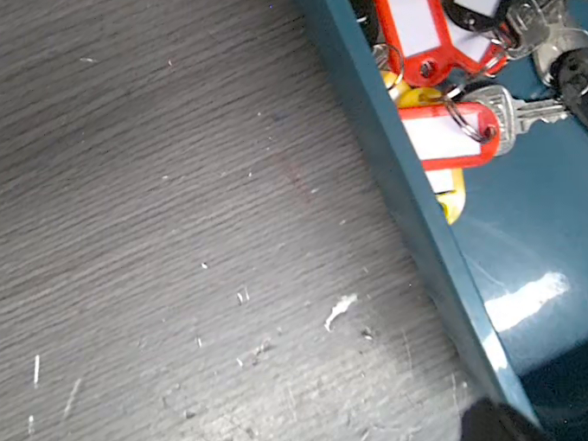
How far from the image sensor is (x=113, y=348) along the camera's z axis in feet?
0.695

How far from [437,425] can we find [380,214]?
0.251 feet

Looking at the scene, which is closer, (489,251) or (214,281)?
(214,281)

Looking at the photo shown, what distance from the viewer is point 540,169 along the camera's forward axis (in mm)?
242

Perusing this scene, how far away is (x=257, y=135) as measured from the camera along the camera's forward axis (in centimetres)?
21.6

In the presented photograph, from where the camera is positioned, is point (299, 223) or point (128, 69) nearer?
point (128, 69)

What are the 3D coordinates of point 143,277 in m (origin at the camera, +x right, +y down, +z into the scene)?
(-0.055, 0.019, 0.211)

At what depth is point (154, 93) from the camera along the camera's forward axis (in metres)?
0.204

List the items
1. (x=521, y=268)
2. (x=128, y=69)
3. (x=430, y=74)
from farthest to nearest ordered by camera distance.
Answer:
(x=521, y=268)
(x=430, y=74)
(x=128, y=69)

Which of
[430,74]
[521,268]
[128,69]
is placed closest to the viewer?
[128,69]

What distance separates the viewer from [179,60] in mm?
205

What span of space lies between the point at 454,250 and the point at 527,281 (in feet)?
0.295

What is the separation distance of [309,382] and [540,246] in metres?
0.099

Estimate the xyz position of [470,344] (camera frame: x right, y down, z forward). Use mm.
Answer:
(48, 31, 186)

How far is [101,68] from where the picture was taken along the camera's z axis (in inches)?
7.81

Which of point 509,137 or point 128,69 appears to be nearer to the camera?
point 128,69

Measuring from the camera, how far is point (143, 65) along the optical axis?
20.2 cm

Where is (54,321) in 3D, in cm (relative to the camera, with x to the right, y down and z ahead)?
(-8.7, 3.4, 20.5)

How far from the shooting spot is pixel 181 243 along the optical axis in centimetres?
21.3

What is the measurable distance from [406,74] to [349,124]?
0.085 ft

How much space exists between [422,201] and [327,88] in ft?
0.237

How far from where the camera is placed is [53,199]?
0.200m

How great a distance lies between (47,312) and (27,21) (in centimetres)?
10.0
